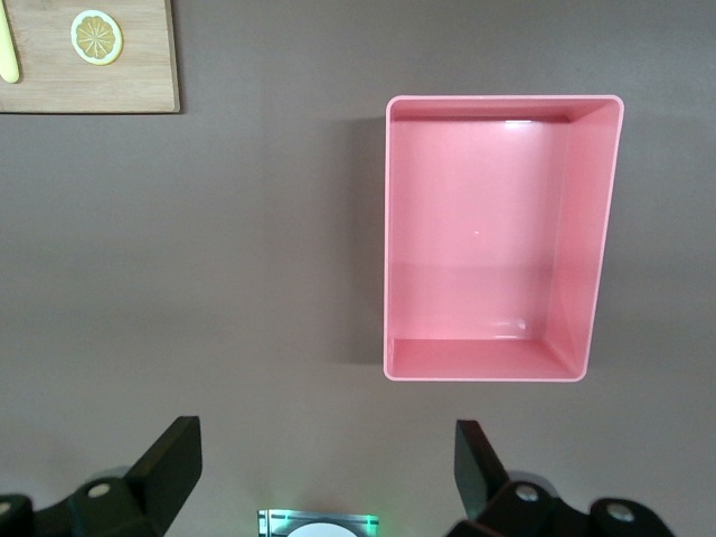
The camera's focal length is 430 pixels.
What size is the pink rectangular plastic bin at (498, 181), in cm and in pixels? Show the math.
True size ≈ 32.3 cm
Opposite edges: (501, 379), (504, 96)
Apparent size = √((504 − 501)² + (379 − 96)²) = 283 px
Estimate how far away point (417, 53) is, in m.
0.516
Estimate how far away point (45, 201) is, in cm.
57.8
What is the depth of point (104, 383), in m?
0.647
